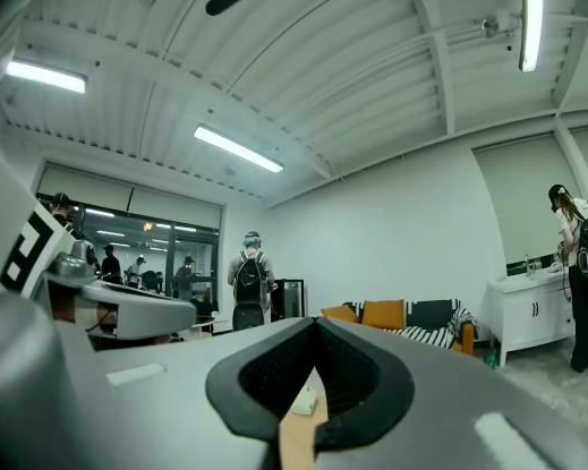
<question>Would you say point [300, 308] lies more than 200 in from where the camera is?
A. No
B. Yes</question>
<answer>A</answer>
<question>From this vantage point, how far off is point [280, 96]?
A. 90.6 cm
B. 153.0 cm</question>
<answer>B</answer>
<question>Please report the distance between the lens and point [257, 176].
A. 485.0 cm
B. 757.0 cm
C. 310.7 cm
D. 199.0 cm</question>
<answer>C</answer>
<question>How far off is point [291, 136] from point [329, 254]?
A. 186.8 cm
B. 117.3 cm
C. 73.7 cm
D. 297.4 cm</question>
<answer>A</answer>
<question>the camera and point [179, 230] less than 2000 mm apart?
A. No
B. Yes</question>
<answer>A</answer>
